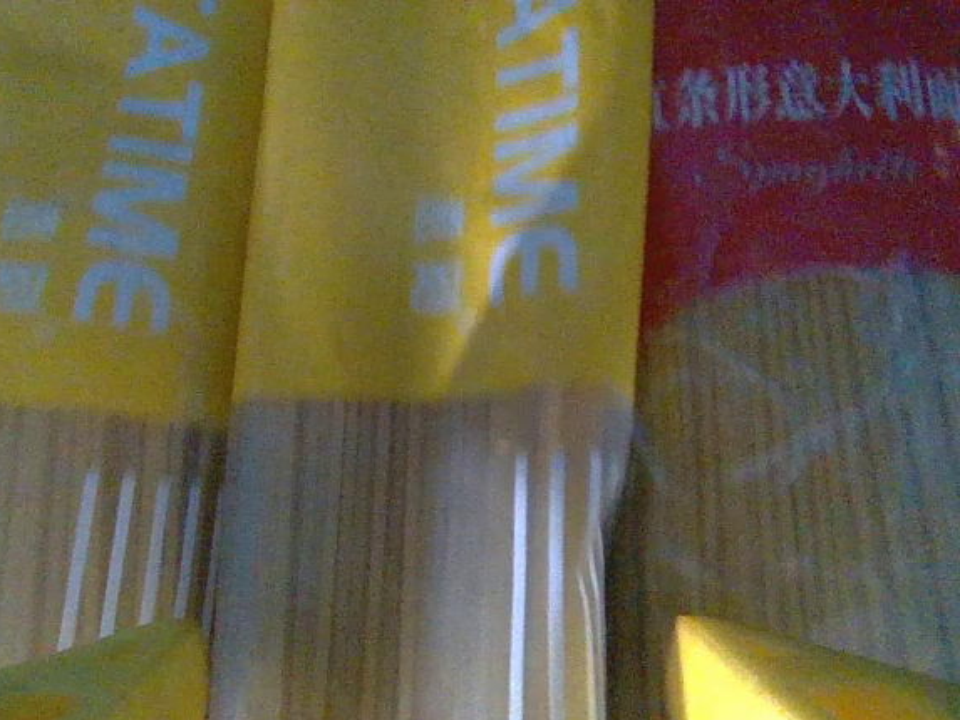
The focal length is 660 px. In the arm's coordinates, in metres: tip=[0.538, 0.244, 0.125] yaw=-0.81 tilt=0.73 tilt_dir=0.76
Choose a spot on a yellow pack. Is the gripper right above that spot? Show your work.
Yellow pack: pixel (448, 230)
Going straight down, the gripper lands at: (436, 651)
Offset right in the picture ≈ 0.003 m
Offset up in the picture ≈ 0.069 m
Picture right, in the arm's axes = (cos(yaw), sin(yaw)) = (cos(-0.81), sin(-0.81)) = (0.689, -0.724)
Picture up, in the arm's axes = (-sin(yaw), cos(yaw)) = (0.724, 0.689)
Move = offset right × picture right + offset up × picture up = 0.003 × (0.689, -0.724) + 0.069 × (0.724, 0.689) = (0.052, 0.045) m
Target = tip + move = (0.538, 0.244) + (0.052, 0.045) = (0.590, 0.289) m
Length of the move = √(0.052² + 0.045²) = 0.069 m
Lined up (within 0.02 m)? 0.069 ≥ 0.02, so no
